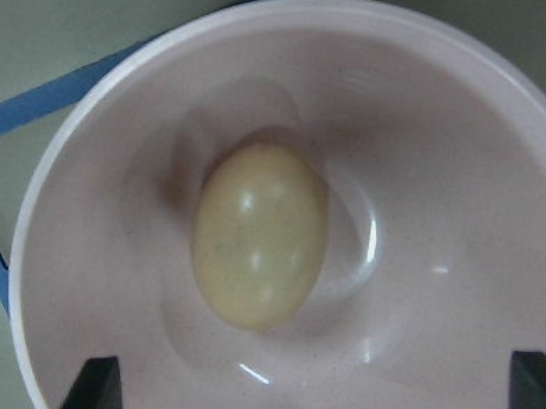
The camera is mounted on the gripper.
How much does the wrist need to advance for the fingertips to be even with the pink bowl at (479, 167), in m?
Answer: 0.043
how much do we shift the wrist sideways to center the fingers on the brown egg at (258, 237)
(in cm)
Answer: 1.3 to the left
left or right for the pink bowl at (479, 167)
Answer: right
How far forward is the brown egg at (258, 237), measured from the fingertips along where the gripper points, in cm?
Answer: 3.5
